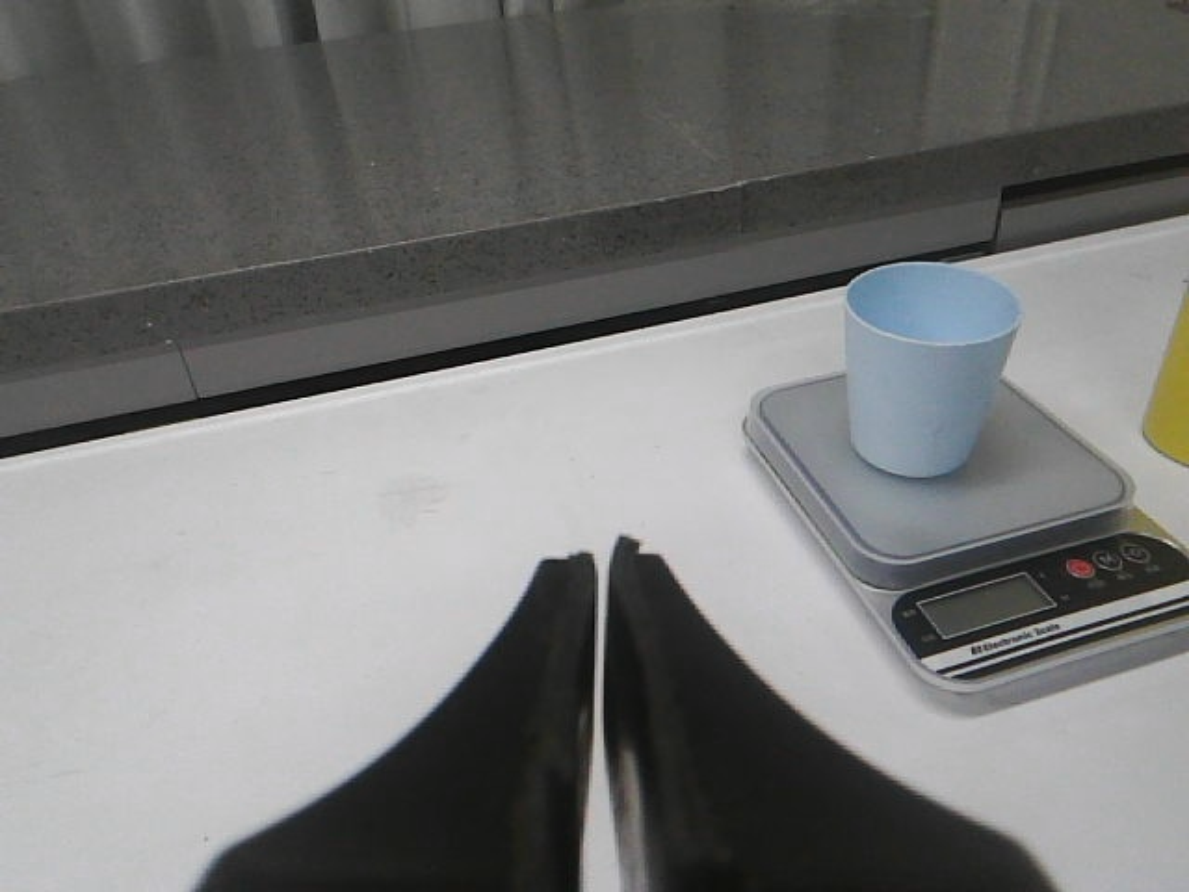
- To keep the yellow bottle at 1162,422 in the shot while discarding one half, left or right, which half goes?
= left
- If the two objects switched spots, which would shift right in the camera's view, the cup at 931,326 or the yellow bottle at 1162,422?
= the cup
- Which way, left or right, is the wrong direction to pan the camera to centre the scale at 1009,567?
= left
